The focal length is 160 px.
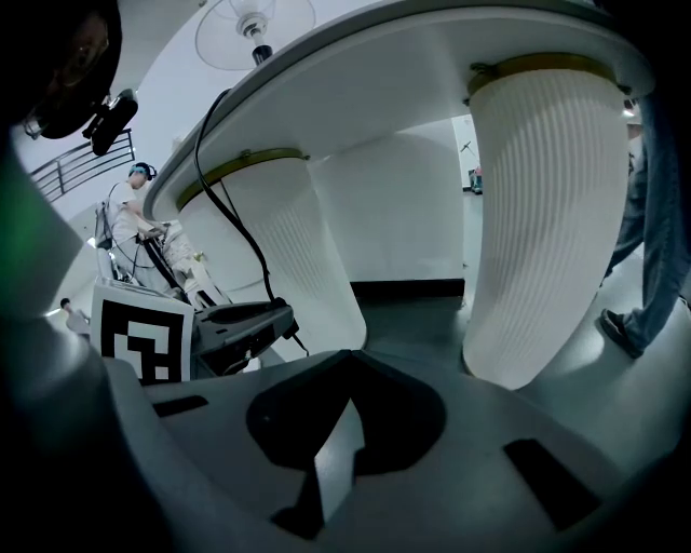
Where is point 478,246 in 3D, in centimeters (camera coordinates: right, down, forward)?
(93.7, -18.1, 98.4)

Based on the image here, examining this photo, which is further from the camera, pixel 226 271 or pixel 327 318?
pixel 327 318

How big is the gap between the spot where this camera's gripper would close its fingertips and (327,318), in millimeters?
398

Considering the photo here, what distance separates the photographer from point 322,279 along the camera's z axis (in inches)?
17.88

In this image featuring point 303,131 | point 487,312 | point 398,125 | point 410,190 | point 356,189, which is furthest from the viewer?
point 356,189

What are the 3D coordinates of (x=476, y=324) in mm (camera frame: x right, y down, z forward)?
(352, 145, 369)

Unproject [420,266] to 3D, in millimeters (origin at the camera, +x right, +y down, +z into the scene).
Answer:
(338, -27, 728)

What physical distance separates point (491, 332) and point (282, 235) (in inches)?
21.00

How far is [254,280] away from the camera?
347 millimetres

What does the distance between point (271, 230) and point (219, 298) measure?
0.88 meters

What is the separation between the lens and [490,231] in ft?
0.83

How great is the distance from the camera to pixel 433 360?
51.0 cm

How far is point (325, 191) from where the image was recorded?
0.69 metres

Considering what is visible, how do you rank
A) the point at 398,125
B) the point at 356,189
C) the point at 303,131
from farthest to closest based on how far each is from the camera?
the point at 356,189, the point at 398,125, the point at 303,131

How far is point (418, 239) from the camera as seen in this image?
65.9 centimetres

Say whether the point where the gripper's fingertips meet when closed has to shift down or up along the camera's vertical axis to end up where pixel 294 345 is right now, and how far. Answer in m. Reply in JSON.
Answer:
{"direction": "down", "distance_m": 0.173}

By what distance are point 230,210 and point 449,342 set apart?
0.79 metres

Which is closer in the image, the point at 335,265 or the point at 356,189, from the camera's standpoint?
the point at 335,265

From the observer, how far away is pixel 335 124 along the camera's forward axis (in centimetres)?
27.6

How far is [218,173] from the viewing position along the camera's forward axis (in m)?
0.24

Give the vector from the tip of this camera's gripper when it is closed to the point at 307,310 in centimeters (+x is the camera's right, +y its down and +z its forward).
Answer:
(-10.7, 5.3, 32.8)

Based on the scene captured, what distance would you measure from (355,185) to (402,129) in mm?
277

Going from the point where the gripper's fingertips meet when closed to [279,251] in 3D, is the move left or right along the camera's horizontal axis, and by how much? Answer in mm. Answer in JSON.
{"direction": "left", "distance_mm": 151}

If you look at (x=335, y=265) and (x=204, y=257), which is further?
(x=335, y=265)

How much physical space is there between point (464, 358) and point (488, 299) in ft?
0.93

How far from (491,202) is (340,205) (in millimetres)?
587

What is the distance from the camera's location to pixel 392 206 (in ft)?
2.05
